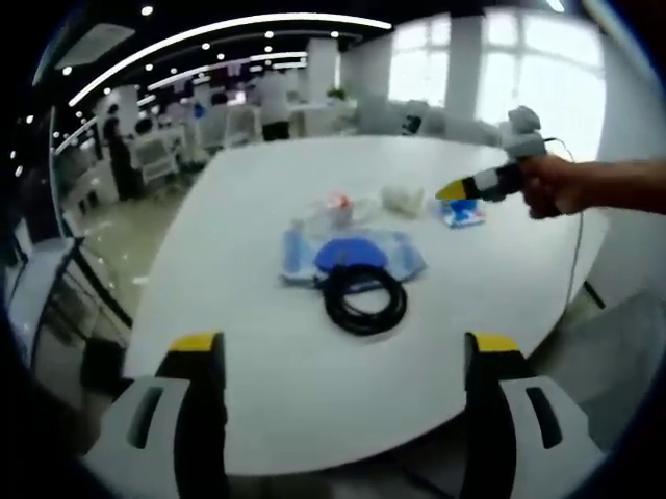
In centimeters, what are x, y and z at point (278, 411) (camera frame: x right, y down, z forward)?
(-6.5, 17.2, 17.2)

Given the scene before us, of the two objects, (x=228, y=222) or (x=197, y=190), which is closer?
(x=228, y=222)

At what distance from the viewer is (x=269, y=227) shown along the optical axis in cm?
41.8

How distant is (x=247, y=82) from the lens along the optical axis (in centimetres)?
219.8

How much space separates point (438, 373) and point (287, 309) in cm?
20.7

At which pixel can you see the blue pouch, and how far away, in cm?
(354, 255), 34.3 cm

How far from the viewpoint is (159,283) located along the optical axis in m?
0.287

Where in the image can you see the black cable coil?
(364, 298)

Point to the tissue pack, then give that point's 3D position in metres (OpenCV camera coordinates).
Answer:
[460,214], at (0.279, -0.069, 0.462)

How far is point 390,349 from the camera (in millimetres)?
235

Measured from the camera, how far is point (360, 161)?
2.430 ft

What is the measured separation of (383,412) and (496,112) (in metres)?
3.046

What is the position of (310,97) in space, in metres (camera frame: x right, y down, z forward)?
(-0.738, -3.499, 4.384)

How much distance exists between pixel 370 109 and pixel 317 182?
6.509 ft

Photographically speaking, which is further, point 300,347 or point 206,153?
point 206,153

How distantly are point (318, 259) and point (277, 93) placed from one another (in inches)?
104.70

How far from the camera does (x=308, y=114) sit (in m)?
2.683

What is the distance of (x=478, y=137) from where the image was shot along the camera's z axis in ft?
4.753

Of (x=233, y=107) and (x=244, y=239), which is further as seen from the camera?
(x=233, y=107)

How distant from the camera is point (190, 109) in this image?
222.6 centimetres
